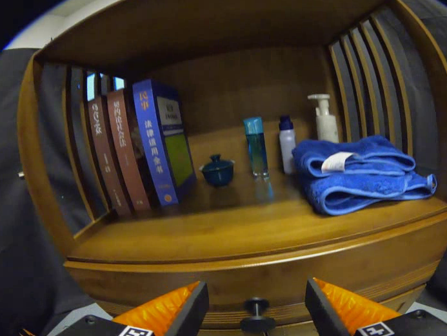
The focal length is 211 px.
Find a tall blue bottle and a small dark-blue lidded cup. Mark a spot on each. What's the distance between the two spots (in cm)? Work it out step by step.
Tall blue bottle: at (255, 146), depth ≈ 42.7 cm
Small dark-blue lidded cup: at (217, 170), depth ≈ 41.2 cm
Offset in the image plane ≈ 9.7 cm
Depth offset = 42.7 - 41.2 = 1.5 cm
Total distance = √(offset in the image plane² + depth offset²) = √(9.7² + 1.5²) = 9.8 cm
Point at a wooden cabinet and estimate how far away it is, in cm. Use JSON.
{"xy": [250, 260], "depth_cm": 18.3}
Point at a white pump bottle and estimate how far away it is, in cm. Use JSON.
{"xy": [324, 119], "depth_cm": 41.9}
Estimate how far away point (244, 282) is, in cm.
18.5
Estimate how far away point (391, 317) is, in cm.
7.0
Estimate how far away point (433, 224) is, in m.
0.170
